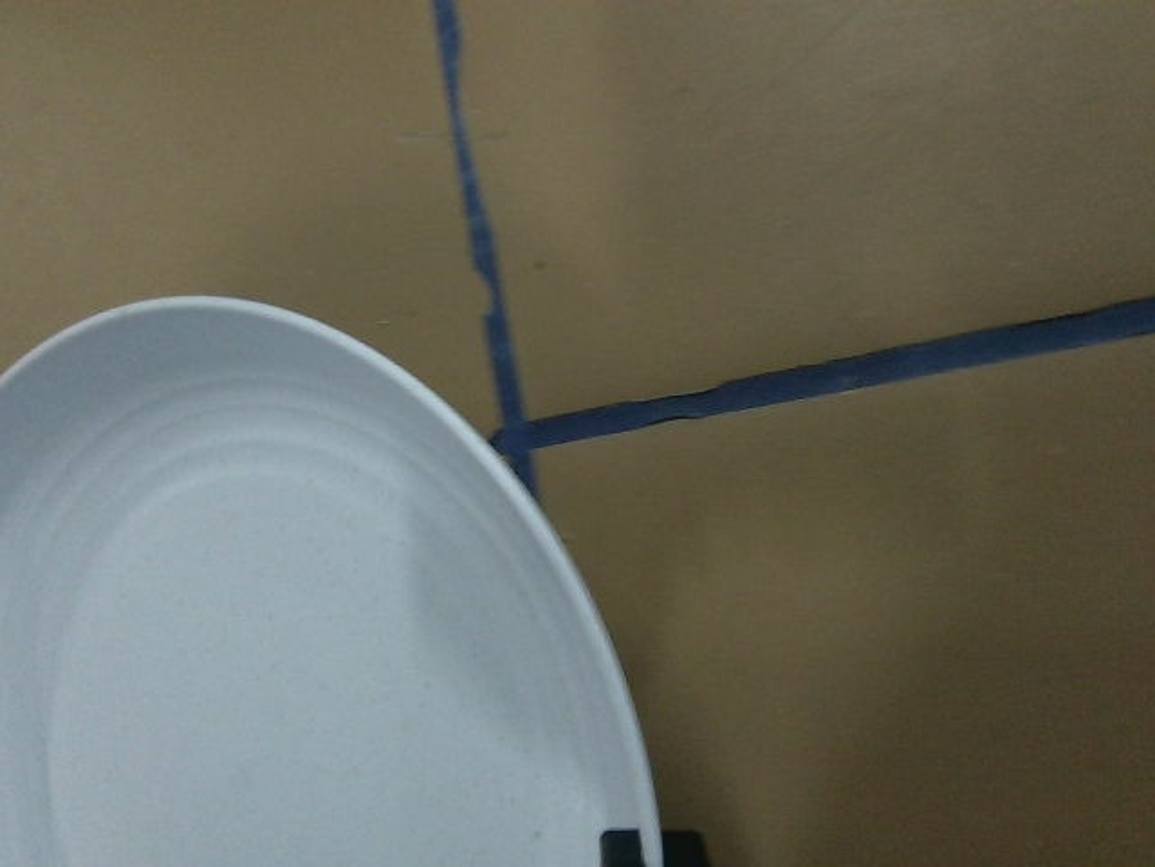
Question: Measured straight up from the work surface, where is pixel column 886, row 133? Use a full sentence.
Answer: Pixel column 886, row 133 is 0.0 centimeters above the work surface.

